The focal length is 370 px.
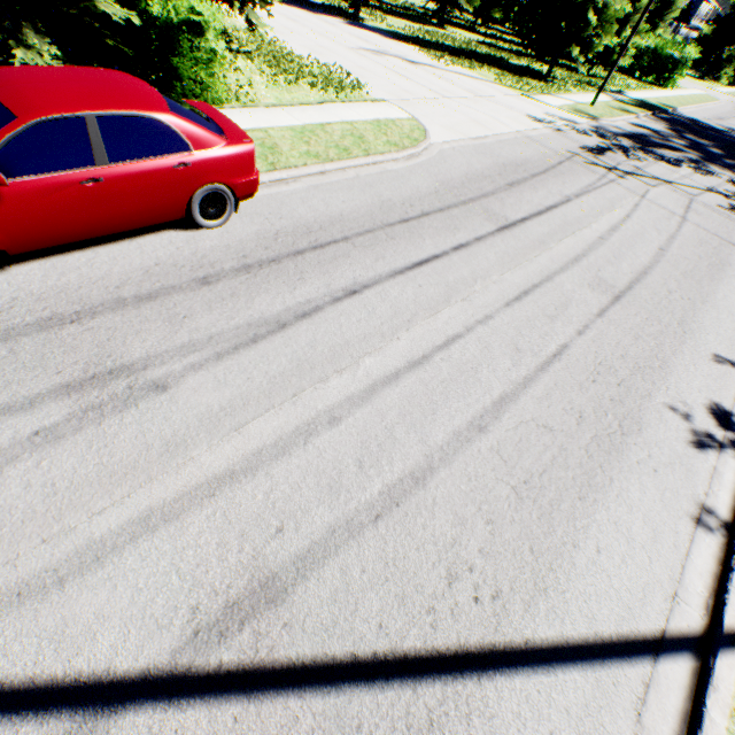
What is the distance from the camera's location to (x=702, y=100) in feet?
109

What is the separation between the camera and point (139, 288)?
471 centimetres

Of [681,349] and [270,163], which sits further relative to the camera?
[270,163]

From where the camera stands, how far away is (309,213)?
6.79 metres

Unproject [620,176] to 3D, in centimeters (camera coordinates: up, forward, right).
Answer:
(653, 1255, 865)

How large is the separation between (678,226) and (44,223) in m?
14.3

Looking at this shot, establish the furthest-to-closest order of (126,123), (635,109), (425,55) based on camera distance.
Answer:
(635,109)
(425,55)
(126,123)

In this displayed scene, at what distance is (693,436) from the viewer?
5129mm

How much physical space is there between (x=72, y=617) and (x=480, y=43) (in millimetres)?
36928

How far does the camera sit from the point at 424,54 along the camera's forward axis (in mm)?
19422

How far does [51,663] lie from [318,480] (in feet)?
7.11

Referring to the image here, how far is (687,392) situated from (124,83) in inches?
359

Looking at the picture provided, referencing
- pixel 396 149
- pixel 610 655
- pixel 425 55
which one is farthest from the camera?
pixel 425 55

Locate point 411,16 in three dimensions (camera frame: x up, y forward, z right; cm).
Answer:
(2740, 2870, 345)

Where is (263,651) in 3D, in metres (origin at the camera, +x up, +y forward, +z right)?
(-2.09, 2.70, -0.76)

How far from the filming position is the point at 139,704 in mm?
2398

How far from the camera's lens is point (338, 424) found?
4.05m

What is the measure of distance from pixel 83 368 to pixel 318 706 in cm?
376

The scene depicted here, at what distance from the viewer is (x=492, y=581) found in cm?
335

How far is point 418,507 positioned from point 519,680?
150 cm

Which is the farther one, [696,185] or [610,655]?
[696,185]

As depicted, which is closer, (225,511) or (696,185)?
(225,511)

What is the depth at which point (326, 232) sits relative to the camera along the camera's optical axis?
255 inches
